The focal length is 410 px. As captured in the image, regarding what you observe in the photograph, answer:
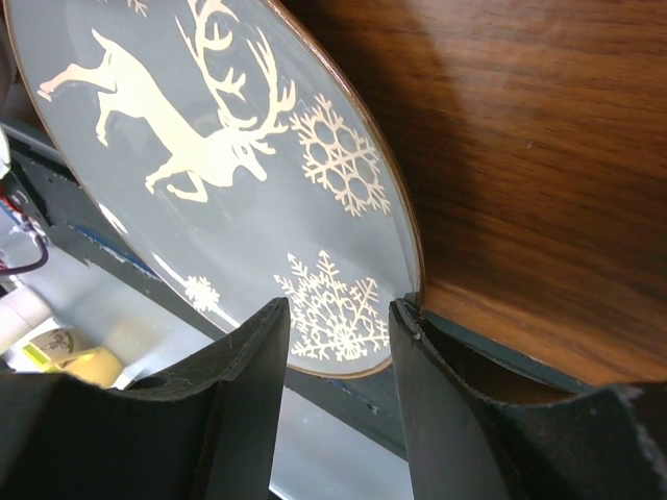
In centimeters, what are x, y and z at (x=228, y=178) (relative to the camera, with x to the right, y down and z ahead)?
(-5.0, -3.5, 18.2)

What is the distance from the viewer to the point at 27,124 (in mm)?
288

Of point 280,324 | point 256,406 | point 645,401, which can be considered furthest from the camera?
point 280,324

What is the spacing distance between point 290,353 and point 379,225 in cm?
12.1

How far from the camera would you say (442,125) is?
11.7cm

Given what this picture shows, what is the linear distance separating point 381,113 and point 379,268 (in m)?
0.06

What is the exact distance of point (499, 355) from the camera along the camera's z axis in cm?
16.5

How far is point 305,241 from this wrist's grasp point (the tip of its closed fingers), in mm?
38

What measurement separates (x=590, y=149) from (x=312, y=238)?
10.4 cm

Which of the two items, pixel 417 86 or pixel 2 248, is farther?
pixel 2 248

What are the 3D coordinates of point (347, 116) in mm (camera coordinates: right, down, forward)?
(2, -40, 116)

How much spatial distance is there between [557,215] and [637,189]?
20 mm

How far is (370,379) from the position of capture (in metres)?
0.23

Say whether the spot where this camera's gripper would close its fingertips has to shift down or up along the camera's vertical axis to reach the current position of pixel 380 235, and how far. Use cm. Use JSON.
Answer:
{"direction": "up", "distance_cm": 2.5}

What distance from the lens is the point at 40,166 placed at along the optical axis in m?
0.32

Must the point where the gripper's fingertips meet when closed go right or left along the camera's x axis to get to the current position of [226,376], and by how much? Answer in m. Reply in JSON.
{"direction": "left", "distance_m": 0.021}

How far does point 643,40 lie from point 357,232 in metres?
0.09

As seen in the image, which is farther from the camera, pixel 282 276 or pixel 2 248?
pixel 2 248

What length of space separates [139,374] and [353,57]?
71.6 cm

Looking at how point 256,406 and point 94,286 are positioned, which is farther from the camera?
point 94,286

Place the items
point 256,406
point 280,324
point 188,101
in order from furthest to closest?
point 188,101 > point 280,324 > point 256,406

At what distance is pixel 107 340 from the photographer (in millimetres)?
652

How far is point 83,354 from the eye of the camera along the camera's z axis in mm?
699

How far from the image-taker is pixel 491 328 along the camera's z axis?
0.16 meters

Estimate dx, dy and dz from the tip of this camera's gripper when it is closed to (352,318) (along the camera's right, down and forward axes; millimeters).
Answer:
(6, 9, 33)

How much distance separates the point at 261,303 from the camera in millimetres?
230

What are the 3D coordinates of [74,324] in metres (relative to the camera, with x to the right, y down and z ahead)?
(-0.490, 0.125, 0.744)
